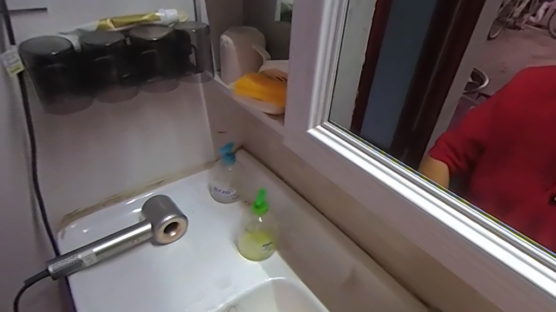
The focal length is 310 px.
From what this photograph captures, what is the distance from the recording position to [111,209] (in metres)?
0.72

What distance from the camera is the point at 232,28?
2.040 ft

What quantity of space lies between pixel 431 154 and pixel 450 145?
0.04 m

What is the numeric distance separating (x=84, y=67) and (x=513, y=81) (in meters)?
0.79

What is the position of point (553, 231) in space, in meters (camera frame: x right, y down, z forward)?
(0.486, 0.134, 0.547)

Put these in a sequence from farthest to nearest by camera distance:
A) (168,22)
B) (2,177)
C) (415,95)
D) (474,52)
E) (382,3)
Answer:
(415,95)
(474,52)
(382,3)
(2,177)
(168,22)

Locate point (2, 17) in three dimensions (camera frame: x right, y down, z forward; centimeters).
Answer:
(-44.5, -22.4, 50.1)

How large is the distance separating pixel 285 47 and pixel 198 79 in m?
0.25

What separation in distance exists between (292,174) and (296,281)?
0.790 feet

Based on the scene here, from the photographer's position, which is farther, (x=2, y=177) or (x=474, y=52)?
(x=474, y=52)

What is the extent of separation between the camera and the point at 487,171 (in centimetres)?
63.9

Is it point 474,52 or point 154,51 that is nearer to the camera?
point 154,51

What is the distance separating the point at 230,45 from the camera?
23.31 inches

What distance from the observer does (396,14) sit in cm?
145.3

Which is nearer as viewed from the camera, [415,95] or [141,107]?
[141,107]

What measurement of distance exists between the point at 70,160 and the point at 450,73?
1.74 metres

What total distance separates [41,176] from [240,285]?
0.44 meters

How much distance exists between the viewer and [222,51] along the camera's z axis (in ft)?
1.99

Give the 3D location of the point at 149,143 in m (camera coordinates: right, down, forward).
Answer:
(-0.284, -0.028, 0.688)

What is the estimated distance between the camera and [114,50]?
1.680 ft

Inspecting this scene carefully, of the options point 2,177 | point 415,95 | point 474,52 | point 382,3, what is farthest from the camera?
point 415,95

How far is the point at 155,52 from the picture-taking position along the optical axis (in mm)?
546

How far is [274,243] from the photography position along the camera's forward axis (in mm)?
682
